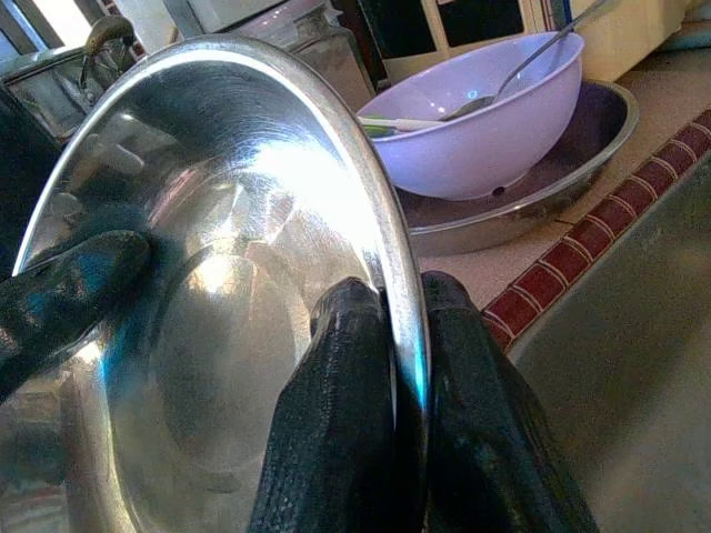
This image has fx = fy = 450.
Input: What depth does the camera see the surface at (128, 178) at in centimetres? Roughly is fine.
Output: About 15 centimeters.
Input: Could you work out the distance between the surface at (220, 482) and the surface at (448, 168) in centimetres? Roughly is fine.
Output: About 17 centimeters.
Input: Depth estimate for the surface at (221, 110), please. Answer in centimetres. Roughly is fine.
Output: About 13 centimeters.
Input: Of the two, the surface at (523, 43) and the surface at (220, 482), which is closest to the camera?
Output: The surface at (220, 482).
